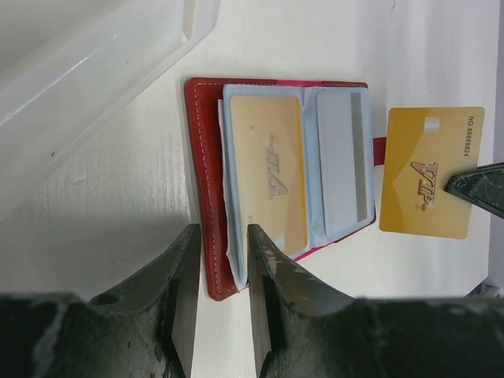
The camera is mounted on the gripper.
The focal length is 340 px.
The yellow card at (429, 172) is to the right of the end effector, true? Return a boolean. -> True
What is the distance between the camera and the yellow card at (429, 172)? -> 22.3 centimeters
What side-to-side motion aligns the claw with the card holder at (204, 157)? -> Left: 0.8 centimeters
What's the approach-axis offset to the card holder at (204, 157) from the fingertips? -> 2.6 centimeters
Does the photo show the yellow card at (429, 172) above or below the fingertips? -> Above
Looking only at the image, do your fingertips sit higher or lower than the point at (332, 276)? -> Higher
